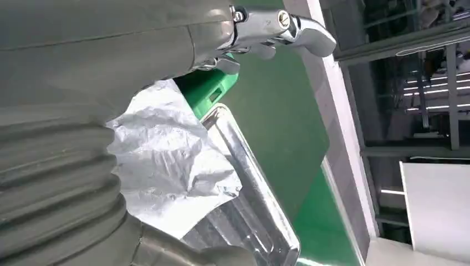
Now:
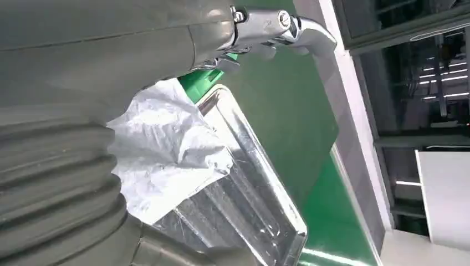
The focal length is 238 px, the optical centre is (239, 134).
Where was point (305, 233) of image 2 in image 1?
[297, 248]
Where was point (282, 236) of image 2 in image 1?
[275, 252]
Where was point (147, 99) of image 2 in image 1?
[156, 125]
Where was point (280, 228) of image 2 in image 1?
[274, 243]
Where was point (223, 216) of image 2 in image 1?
[220, 233]
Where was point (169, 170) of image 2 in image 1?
[179, 199]
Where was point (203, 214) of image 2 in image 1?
[201, 231]
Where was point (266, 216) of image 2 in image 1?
[261, 233]
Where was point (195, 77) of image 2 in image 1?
[197, 96]
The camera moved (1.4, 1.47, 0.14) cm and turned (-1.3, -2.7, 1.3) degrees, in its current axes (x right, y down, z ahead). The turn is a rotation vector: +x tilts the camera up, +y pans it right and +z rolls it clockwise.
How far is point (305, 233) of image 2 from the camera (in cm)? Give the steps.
Same point in image 1: (297, 248)
Lens distortion: small
With the camera's turn undone = (297, 248) rotated by (1.3, 2.7, -1.3) degrees = (311, 241)
Disparity in y = 241 − 233 = 8 px, too small to triangulate
Depth ≈ 40.5 cm
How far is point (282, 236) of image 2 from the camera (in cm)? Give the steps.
Same point in image 1: (275, 252)
Lens distortion: small
With the camera's turn undone = (275, 252) rotated by (1.3, 2.7, -1.3) degrees = (289, 245)
Disparity in y = 245 − 236 = 9 px, too small to triangulate
Depth ≈ 38.1 cm
